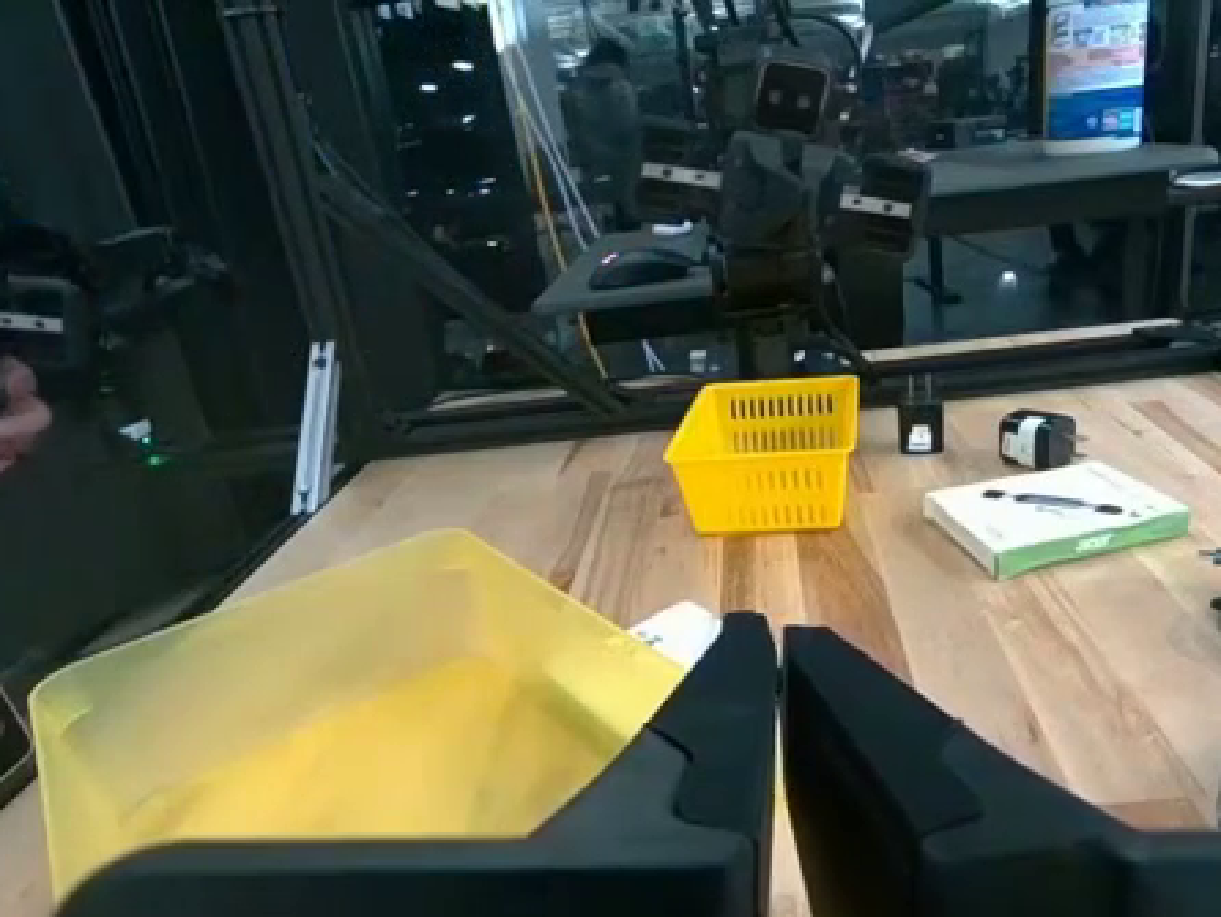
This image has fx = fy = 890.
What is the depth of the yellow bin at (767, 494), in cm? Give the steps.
Physical size ≈ 11.0 cm
Opposite edges: (666, 455), (847, 455)
Apparent size = 847 - 666 = 181 px
Depth = focal length · physical size / apparent size = 890 · 11.0 / 181 = 54.1 cm
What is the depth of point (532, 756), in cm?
38.0
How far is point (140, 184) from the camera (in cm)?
247.7
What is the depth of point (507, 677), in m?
0.437
